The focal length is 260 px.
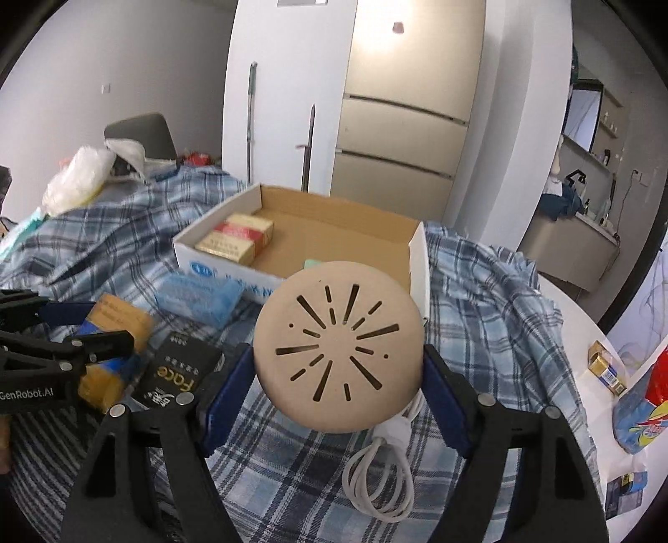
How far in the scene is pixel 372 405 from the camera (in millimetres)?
94

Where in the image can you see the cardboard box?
(417, 259)

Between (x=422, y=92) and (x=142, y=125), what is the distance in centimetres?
110.0

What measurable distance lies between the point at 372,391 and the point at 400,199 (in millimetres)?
1062

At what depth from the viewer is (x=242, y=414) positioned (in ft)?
0.469

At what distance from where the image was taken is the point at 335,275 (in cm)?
12.1

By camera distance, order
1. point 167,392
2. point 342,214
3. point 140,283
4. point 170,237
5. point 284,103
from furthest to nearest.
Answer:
point 284,103, point 342,214, point 170,237, point 140,283, point 167,392

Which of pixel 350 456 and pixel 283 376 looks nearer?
pixel 283 376

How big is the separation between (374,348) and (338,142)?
3.431ft

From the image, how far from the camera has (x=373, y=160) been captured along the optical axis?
0.973m

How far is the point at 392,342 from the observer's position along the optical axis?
105 millimetres

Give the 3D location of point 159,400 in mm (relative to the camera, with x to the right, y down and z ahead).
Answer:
(-106, 74, 117)

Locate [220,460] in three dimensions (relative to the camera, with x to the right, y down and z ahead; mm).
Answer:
(-68, 109, 116)

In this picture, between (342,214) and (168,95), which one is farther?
(168,95)

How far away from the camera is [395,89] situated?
0.773 meters

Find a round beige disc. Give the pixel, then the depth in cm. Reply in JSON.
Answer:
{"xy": [338, 346], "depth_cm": 10.8}

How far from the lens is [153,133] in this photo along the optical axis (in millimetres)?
702

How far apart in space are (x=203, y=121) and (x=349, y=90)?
9.050ft

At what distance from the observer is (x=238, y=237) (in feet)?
0.848
